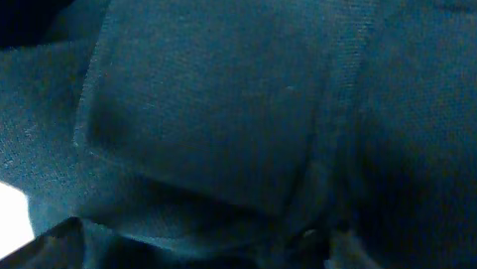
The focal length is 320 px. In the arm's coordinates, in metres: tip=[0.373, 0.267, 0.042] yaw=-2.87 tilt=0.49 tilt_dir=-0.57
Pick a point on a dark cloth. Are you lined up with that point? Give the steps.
Dark cloth: pixel (220, 99)
Where the gripper would land: (206, 245)
Error right in the image ≈ 0.005 m
Error up in the image ≈ 0.043 m
Image right, in the arm's axes = (cos(yaw), sin(yaw)) = (cos(-2.87), sin(-2.87)) = (-0.963, -0.268)
Image up, in the arm's axes = (-sin(yaw), cos(yaw)) = (0.268, -0.963)
Move = error right · image right + error up · image up = 0.005 · (-0.963, -0.268) + 0.043 · (0.268, -0.963) = (0.007, -0.043) m
New position = tip + move = (0.373, 0.267) + (0.007, -0.043) = (0.380, 0.224) m
Distance to move = √(0.007² + (-0.043)²) = 0.044 m
Lined up (within 0.02 m)? 0.044 ≥ 0.02, so no
